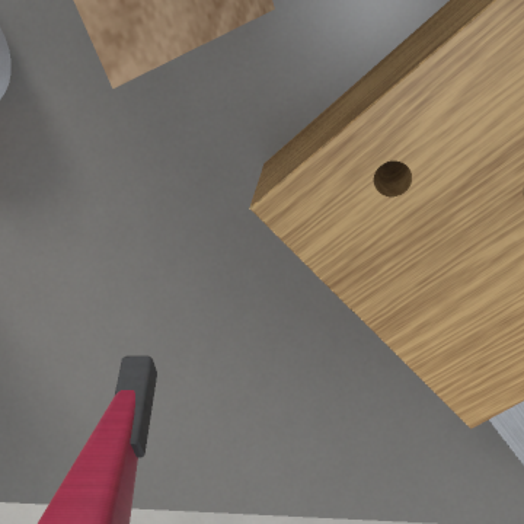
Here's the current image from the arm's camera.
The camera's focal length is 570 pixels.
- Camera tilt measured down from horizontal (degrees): 60
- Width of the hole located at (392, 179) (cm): 1.2
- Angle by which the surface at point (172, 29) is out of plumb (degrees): 20
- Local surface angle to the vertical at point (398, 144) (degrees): 90
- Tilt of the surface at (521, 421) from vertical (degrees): 90
